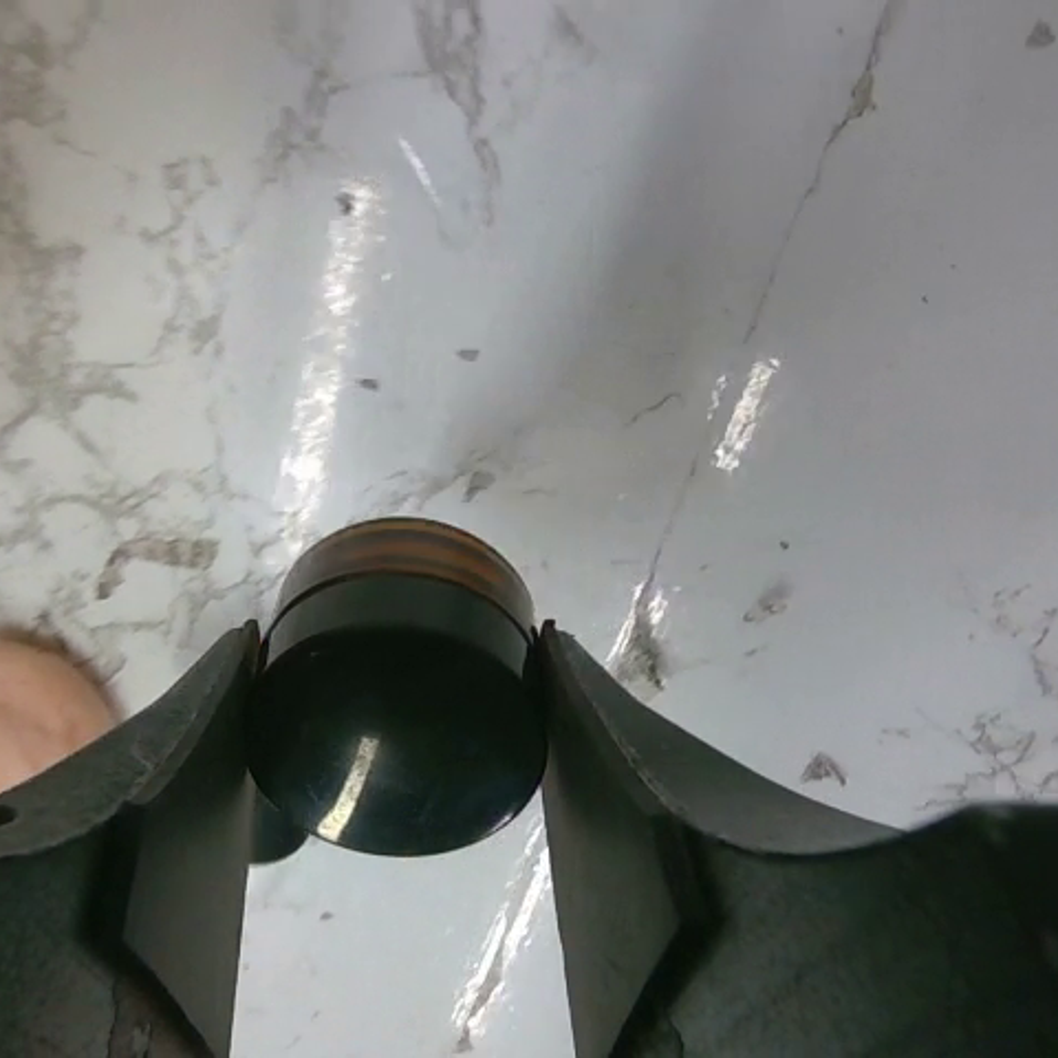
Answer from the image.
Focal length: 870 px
How wide does the held compact at x=397, y=704 measure? I'd estimate 41 mm.
